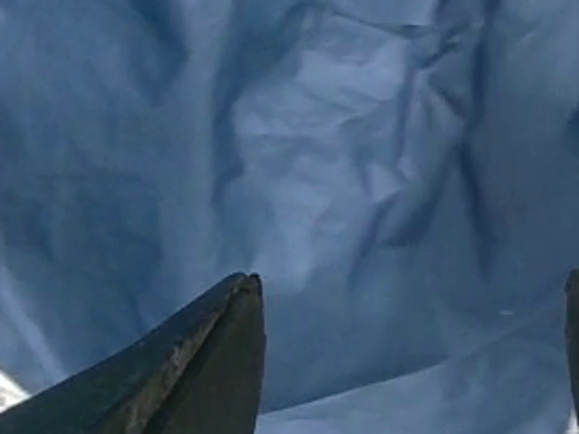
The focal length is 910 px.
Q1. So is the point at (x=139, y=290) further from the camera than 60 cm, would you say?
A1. No

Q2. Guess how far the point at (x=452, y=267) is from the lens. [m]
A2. 0.224 m from the camera.

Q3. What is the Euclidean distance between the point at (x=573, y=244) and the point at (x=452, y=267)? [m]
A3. About 0.031 m.

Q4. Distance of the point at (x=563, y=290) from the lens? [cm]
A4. Estimated at 22.0 cm.

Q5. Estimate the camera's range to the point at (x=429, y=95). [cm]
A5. 22.6 cm.

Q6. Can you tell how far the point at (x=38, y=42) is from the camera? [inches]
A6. I'd estimate 10.0 in.

